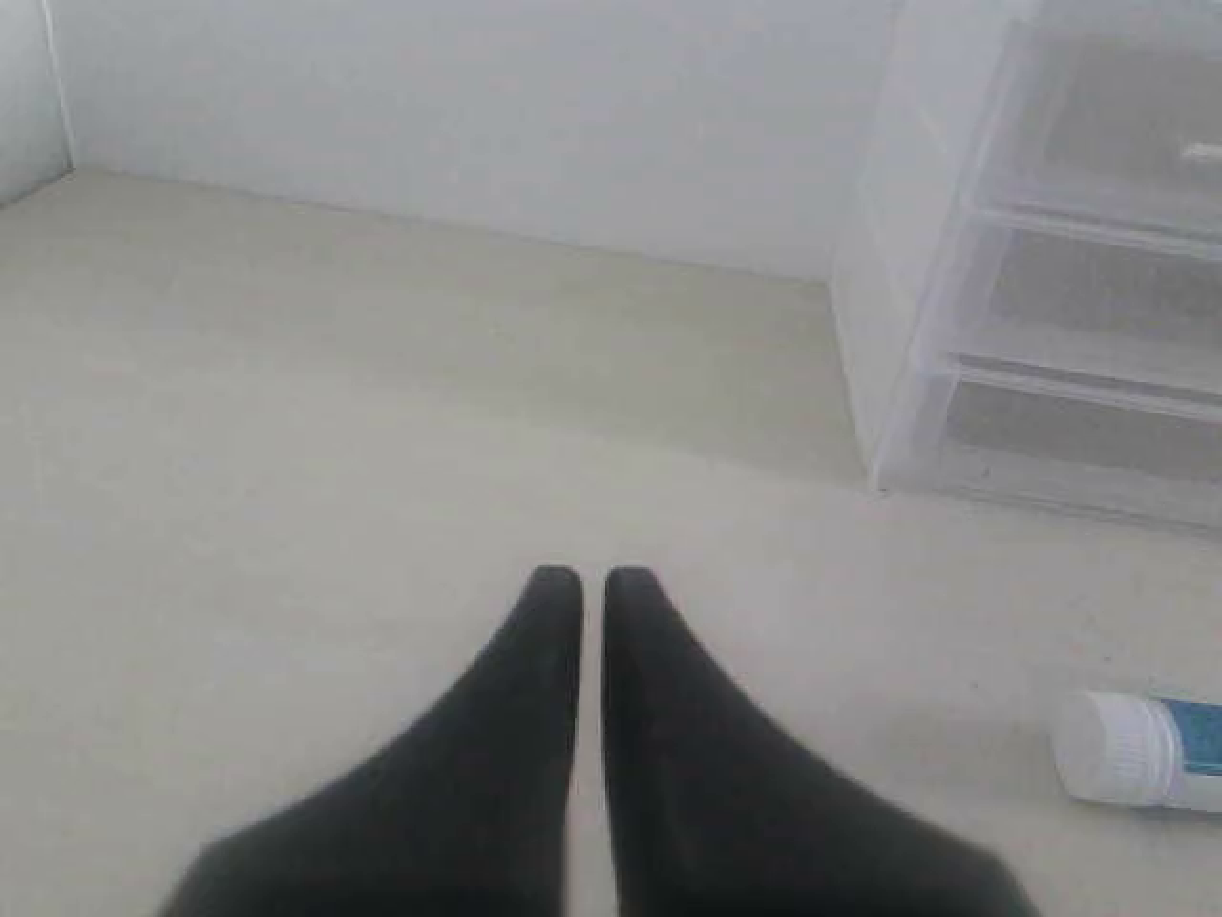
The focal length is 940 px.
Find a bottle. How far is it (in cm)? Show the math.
Pixel: (1140, 751)
Edges: (1133, 806), (1141, 697)
Size in the image = sqrt((1141 - 1133)^2 + (806 - 697)^2) = 109 px
Real size ≈ 3.6 cm
Distance = focal length * real size / size in the image = 940 * 3.6 / 109 = 31.0 cm
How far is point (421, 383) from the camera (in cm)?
50.1
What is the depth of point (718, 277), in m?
0.651
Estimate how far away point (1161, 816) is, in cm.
32.9
